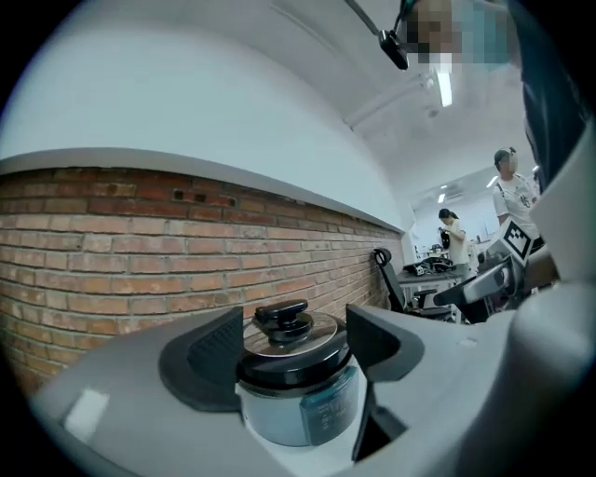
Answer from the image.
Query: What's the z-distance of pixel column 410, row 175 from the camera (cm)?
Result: 218.2 cm
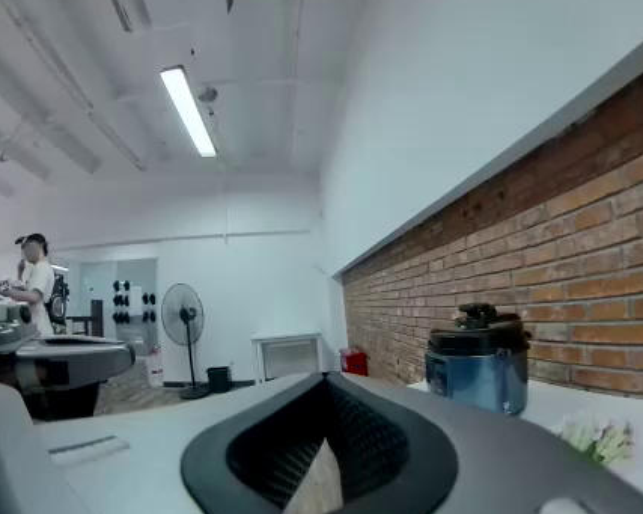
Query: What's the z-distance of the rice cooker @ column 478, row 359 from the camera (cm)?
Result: 39.8 cm
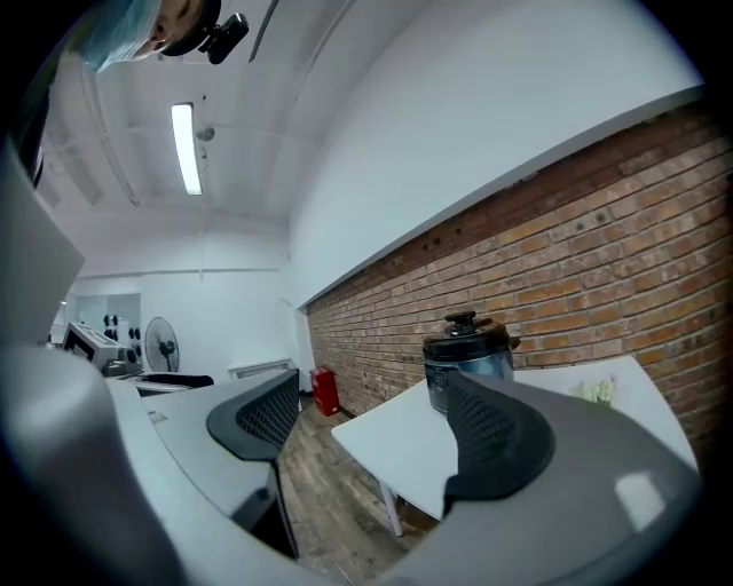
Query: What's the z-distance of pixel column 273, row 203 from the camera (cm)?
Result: 252.1 cm
